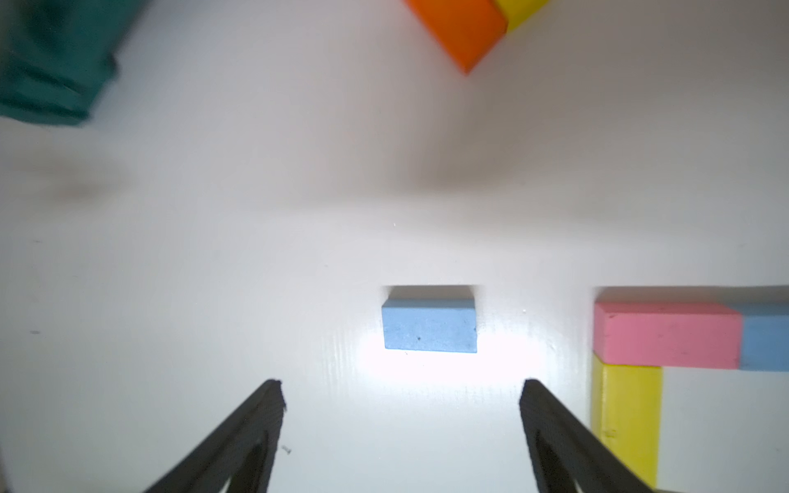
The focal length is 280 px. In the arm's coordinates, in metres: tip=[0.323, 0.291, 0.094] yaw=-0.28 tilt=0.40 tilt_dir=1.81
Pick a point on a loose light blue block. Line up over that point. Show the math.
Loose light blue block: pixel (428, 324)
Going straight down, the gripper lands at: (425, 314)
Error right in the image: about 0.003 m
Error up in the image: about -0.005 m
Image right, in the arm's axes = (cos(yaw), sin(yaw)) = (cos(-0.28), sin(-0.28)) = (0.961, -0.276)
Image up, in the arm's axes = (-sin(yaw), cos(yaw)) = (0.276, 0.961)
Move = error right * image right + error up * image up = 0.003 * (0.961, -0.276) + (-0.005) * (0.276, 0.961) = (0.002, -0.006) m
Goal = tip + move = (0.323, 0.291) + (0.002, -0.006) = (0.325, 0.285) m
Length of the move = sqrt(0.002^2 + (-0.006)^2) = 0.006 m
Lined up already (within 0.02 m)? 0.006 < 0.02, so yes
